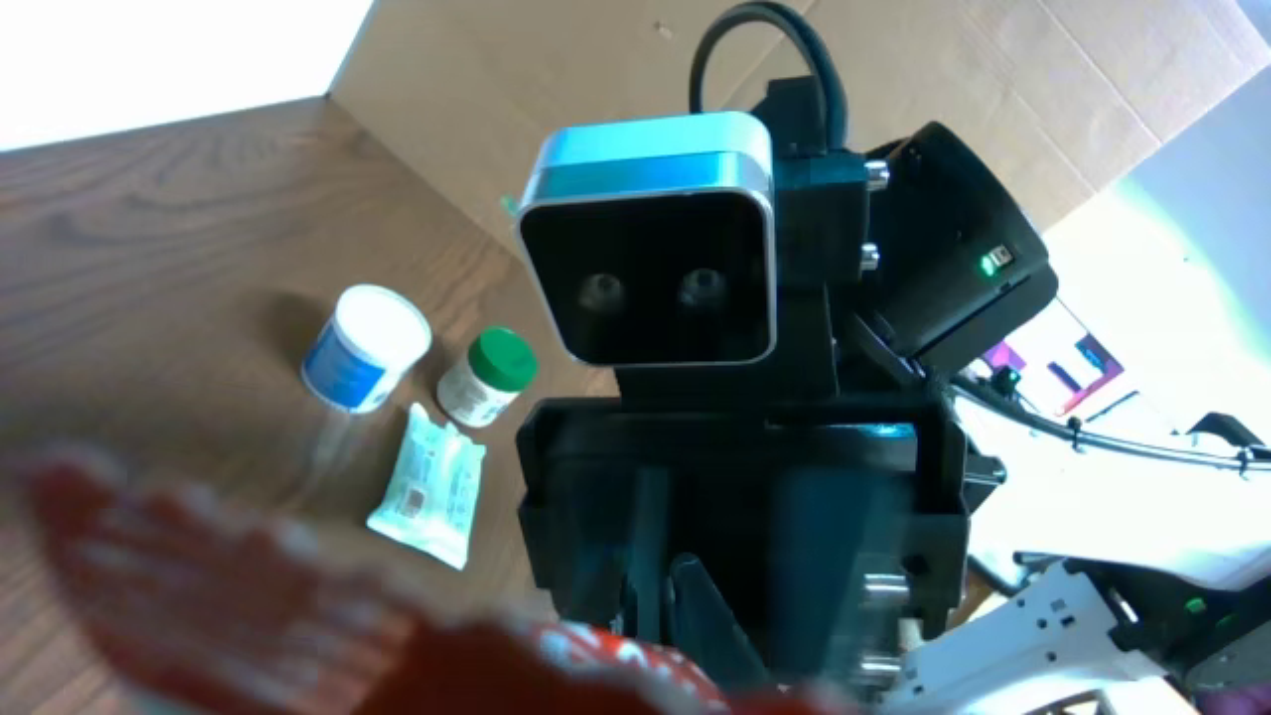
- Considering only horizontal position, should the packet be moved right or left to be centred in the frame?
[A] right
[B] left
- [A]
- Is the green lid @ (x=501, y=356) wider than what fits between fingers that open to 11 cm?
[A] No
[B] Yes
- [A]
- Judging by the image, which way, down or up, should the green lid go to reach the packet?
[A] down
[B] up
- [A]
